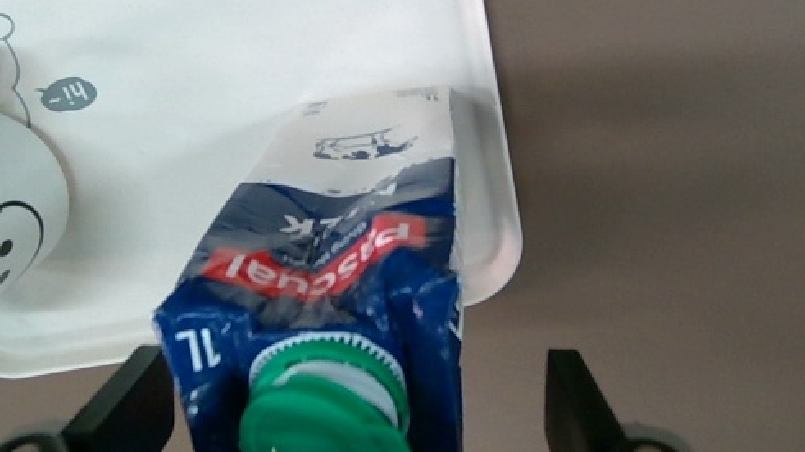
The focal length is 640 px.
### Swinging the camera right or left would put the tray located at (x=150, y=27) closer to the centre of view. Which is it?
left

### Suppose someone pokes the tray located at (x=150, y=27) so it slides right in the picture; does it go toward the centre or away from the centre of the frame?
toward the centre

